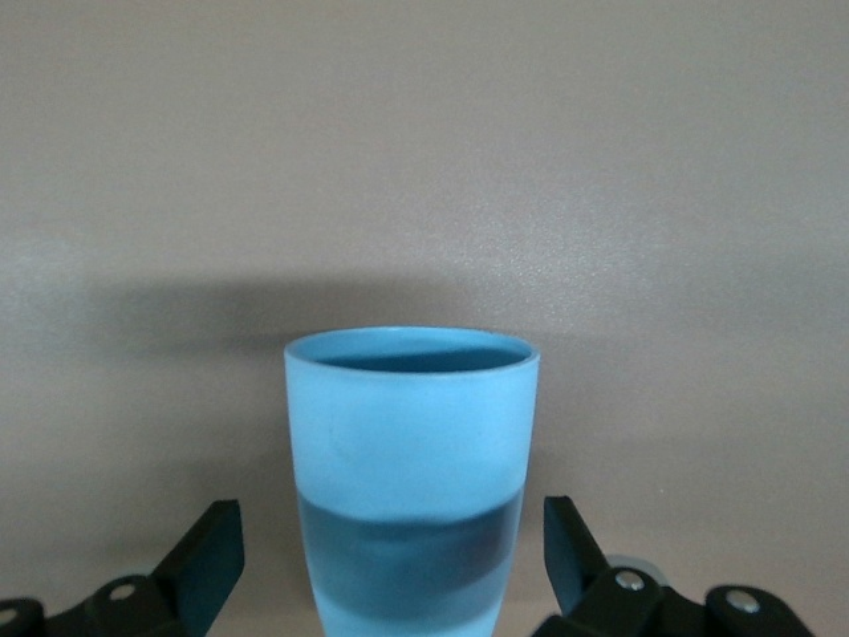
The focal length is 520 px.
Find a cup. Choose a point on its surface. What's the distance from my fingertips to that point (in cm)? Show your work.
Where the fingertips would meet: pixel (393, 507), depth: about 16.4 cm
Cup: pixel (411, 418), depth: about 12.7 cm
Ahead = object depth - fingertip depth = 12.7 - 16.4 = -3.7 cm
Right of the fingertips: about 0.7 cm
Down from the fingertips: about -3.6 cm
Distance = sqrt(ahead^2 + right^2 + down^2) = sqrt((-3.7)^2 + 0.7^2 + (-3.6)^2) = 5.2 cm
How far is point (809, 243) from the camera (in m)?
0.200
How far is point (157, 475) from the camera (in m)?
0.198
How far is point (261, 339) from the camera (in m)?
0.197
